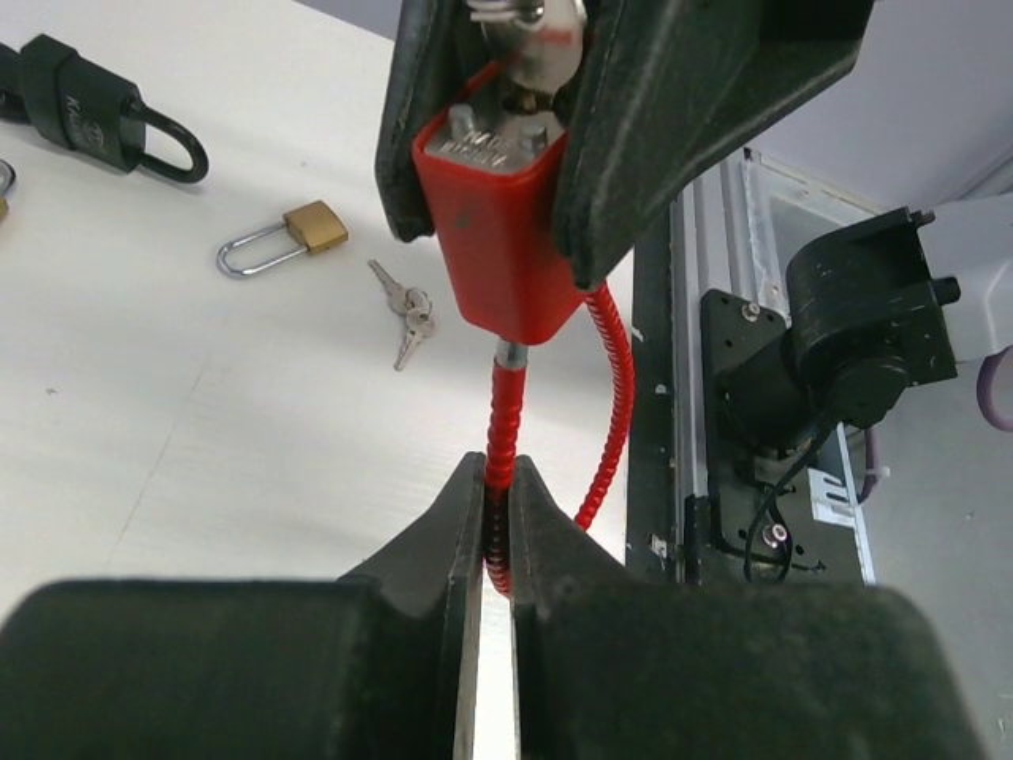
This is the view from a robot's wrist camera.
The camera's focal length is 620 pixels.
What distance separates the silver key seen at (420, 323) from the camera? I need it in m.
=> 0.362 m
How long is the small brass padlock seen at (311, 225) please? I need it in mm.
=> 74 mm
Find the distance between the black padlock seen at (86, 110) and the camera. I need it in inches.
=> 12.3 in
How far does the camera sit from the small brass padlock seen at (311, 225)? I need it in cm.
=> 36.1 cm
